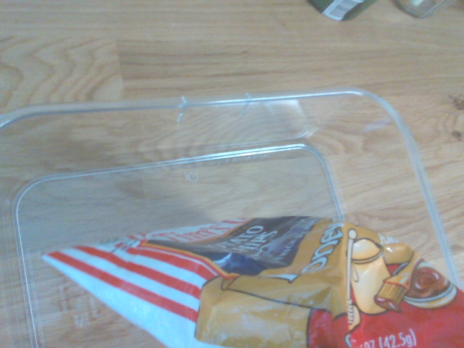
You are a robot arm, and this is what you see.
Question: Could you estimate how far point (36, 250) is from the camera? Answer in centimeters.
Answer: 26.9

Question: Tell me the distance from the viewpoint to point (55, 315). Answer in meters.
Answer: 0.262

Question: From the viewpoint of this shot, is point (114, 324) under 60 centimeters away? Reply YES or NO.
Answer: YES.

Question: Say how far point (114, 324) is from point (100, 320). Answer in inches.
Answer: 0.3

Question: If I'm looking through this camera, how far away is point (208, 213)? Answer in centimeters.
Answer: 31.8

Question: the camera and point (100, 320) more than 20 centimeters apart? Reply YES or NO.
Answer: YES.

